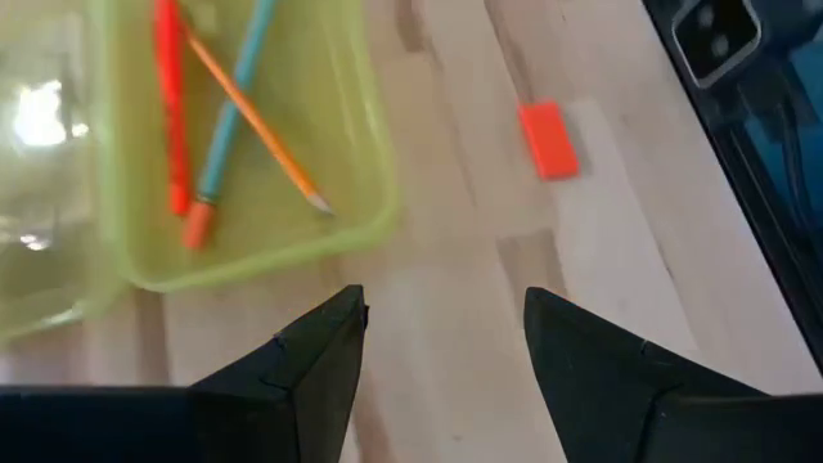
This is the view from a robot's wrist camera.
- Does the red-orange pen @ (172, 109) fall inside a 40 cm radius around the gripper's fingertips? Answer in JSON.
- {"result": true}
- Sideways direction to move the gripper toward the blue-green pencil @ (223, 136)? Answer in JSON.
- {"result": "left"}
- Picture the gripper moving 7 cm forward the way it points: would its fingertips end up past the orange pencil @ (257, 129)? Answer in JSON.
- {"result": false}
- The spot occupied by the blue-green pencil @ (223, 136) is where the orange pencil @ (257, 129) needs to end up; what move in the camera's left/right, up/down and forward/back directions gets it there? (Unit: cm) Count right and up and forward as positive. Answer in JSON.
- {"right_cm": -2.2, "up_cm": -0.3, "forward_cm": 0.4}
